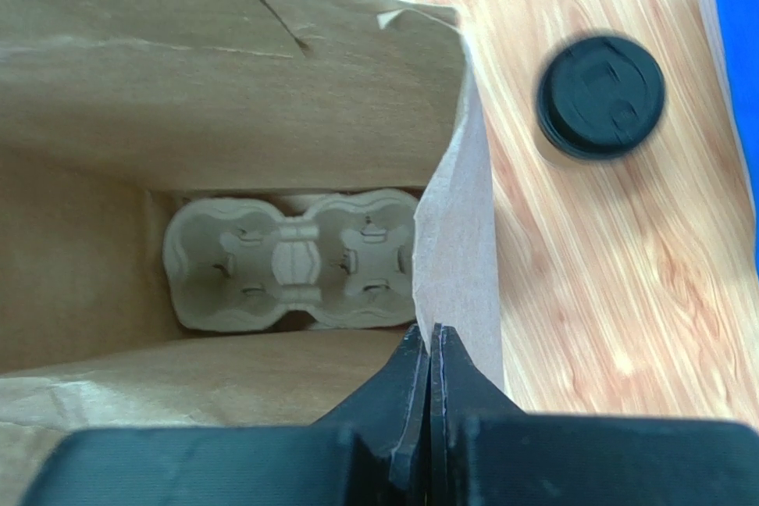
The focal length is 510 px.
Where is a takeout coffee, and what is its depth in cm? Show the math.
Position in the image: (601, 96)
Edge pixels: (553, 144), (646, 51)
Apparent size = sqrt((646 - 553)^2 + (144 - 51)^2) = 132 px
True size ≈ 8.5 cm
Distance = focal length * true size / apparent size = 510 * 8.5 / 132 = 32.8 cm
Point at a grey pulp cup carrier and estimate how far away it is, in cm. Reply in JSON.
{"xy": [289, 260], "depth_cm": 40.8}
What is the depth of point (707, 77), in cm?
43.3
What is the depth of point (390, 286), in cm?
41.7
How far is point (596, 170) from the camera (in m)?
0.434
